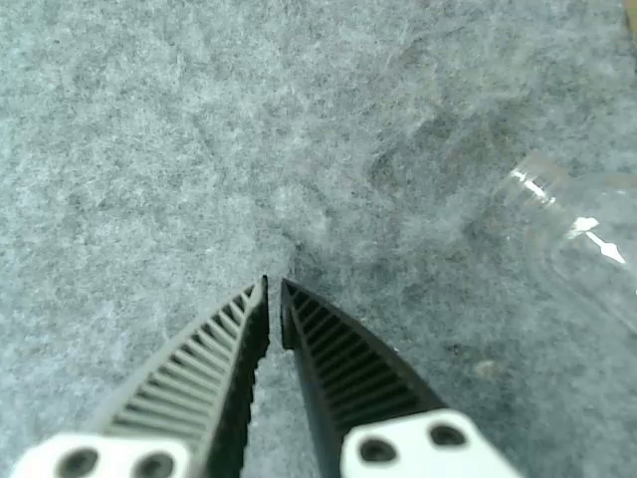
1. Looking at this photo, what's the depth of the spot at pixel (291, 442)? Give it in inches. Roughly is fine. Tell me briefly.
Measured from the camera, the spot at pixel (291, 442) is 5 in away.
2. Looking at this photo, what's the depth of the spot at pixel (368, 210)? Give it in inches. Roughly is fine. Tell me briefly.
Measured from the camera, the spot at pixel (368, 210) is 6 in away.
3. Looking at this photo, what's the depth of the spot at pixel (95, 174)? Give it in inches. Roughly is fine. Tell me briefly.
Measured from the camera, the spot at pixel (95, 174) is 6 in away.
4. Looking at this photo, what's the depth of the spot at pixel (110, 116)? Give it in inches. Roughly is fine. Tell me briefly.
Measured from the camera, the spot at pixel (110, 116) is 6 in away.
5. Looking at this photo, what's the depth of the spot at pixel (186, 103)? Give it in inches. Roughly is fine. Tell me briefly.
Measured from the camera, the spot at pixel (186, 103) is 6 in away.
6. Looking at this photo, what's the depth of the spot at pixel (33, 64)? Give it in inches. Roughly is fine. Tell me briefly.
Measured from the camera, the spot at pixel (33, 64) is 6 in away.
